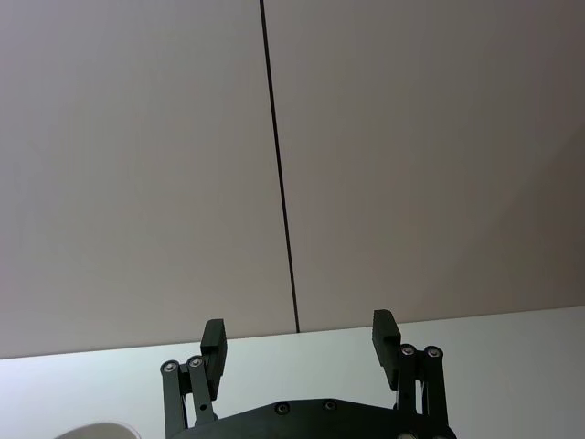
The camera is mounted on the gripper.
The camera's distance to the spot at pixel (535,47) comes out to 380 millimeters.
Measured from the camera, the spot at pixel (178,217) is 457 millimeters away.
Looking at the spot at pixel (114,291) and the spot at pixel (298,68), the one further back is the spot at pixel (114,291).
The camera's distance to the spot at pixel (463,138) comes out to 416 millimeters.
